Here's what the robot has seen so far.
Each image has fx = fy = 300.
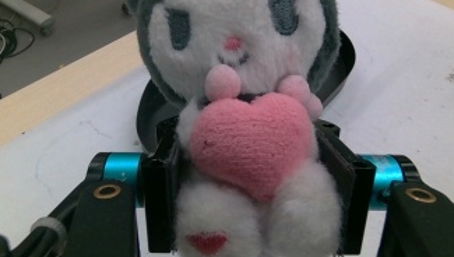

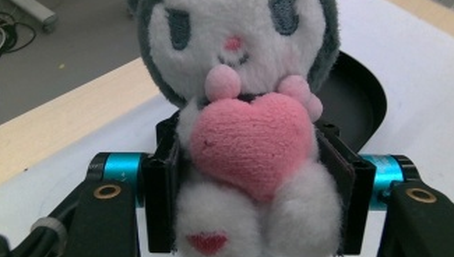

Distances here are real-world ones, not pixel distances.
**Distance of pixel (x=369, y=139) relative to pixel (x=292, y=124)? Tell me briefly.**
About 0.311 metres.

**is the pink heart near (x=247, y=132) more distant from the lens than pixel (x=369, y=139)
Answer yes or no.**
no

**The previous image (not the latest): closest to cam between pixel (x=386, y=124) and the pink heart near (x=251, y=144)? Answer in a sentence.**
The pink heart near (x=251, y=144) is closest.

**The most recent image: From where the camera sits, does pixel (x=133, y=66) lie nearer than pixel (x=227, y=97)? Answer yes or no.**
no

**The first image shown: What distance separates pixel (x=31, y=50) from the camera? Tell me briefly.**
Depth: 1.321 metres.

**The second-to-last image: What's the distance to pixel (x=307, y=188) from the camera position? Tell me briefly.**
Maybe 0.066 metres.

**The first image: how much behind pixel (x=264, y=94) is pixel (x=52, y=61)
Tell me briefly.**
1.229 metres, approximately.

